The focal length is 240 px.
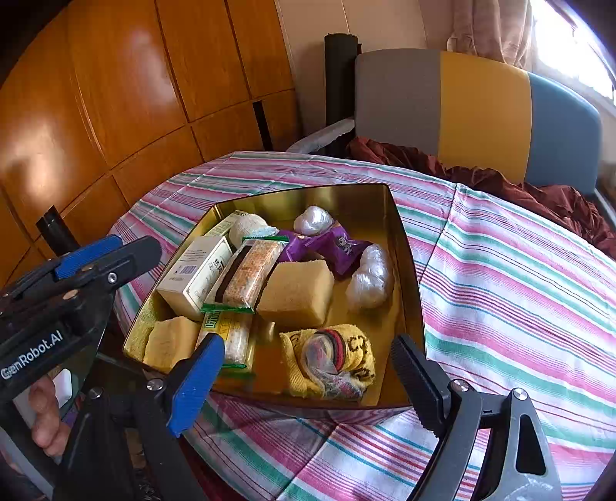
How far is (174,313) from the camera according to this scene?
25.6cm

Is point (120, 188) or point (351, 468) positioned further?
point (120, 188)

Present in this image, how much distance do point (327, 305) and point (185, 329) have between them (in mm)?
138

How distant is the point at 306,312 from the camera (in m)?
0.198

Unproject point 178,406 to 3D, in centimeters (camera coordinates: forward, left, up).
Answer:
(6.3, 4.4, -4.7)

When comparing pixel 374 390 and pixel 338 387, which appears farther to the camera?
pixel 374 390

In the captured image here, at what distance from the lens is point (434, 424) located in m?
0.061

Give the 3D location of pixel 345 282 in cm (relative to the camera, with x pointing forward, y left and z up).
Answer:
(25.3, -4.2, -1.4)

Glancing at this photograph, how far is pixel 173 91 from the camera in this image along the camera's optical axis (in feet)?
2.036

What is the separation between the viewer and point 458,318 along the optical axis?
0.654 feet

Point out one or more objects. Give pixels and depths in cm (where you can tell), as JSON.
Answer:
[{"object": "striped tablecloth", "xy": [501, 270], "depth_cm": 21.9}, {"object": "wrapped cereal bar", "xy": [246, 278], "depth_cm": 22.2}, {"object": "gold tin", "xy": [408, 278], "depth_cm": 19.7}, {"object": "small sponge", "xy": [169, 343], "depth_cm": 19.0}, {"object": "chair", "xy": [481, 112]}, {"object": "cracker pack", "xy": [227, 335]}]

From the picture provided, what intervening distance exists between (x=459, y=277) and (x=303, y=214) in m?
0.207

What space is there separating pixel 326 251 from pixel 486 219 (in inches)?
10.41

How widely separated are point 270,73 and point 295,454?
1.460 m

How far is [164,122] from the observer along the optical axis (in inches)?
25.85

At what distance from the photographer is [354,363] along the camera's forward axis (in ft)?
0.466

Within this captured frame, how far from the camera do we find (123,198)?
0.638 metres

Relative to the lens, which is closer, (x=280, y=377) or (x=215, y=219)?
(x=280, y=377)
